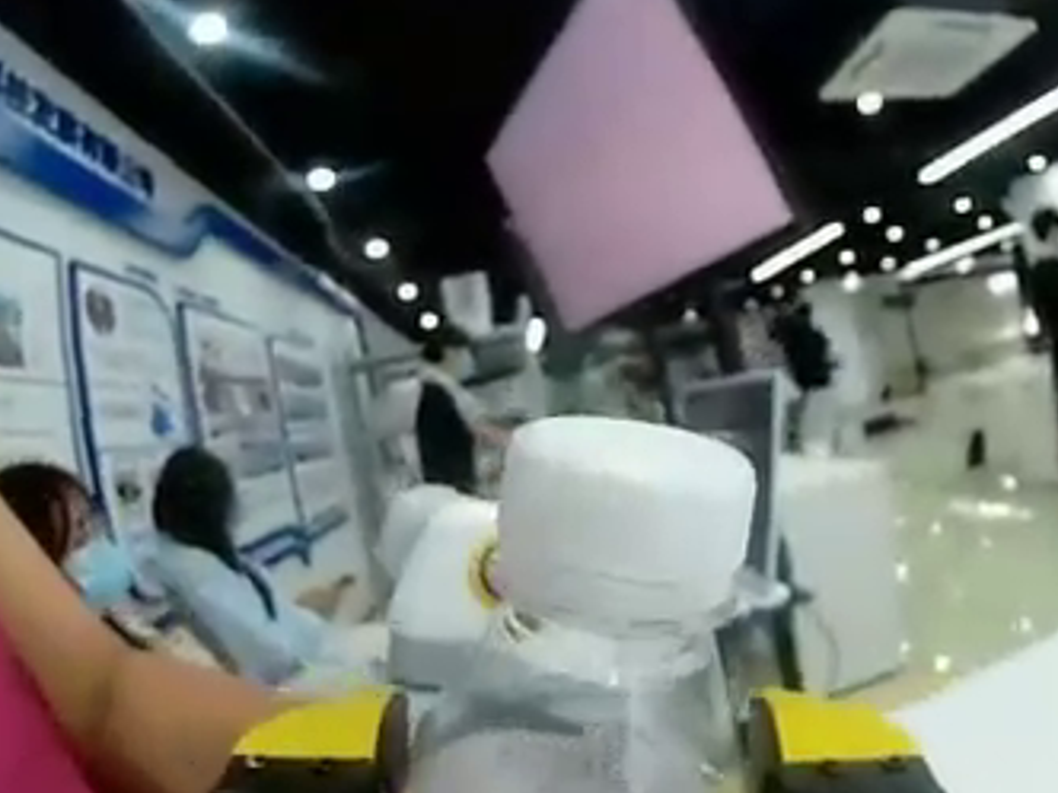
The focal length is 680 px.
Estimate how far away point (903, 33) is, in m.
2.459
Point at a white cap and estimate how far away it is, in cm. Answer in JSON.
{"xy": [626, 514], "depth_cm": 8.5}
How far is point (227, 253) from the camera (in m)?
3.069
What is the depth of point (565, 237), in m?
0.987
